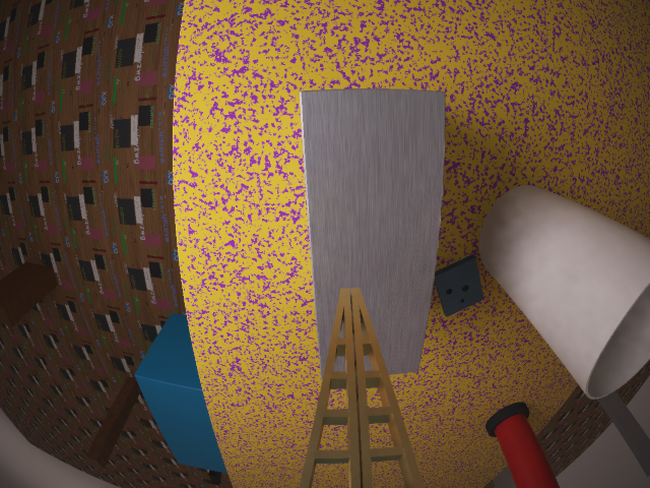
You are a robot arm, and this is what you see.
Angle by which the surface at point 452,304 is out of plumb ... 90°
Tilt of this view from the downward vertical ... 24°
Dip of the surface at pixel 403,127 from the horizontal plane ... 0°
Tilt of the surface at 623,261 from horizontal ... 90°
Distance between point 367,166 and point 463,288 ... 9 inches
